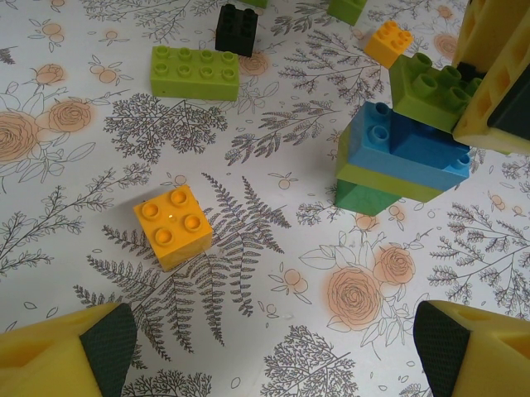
From the camera's view, is the claim 'the orange brick located at (389, 41) is not left of the long lime-green brick located at (185, 72)' mistaken?
no
Supposing the image were spun a quarter turn four times, would the long lime-green brick located at (185, 72) lie to the left or right of the orange brick located at (389, 41)?
left
